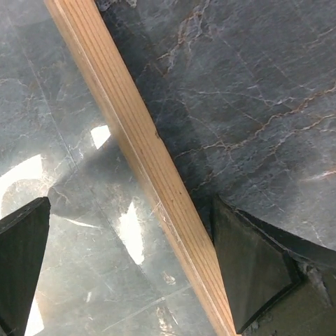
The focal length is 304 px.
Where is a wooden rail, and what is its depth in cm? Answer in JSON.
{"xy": [132, 133], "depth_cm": 14.4}
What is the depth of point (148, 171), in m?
0.146
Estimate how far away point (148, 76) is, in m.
0.142
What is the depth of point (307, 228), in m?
0.144
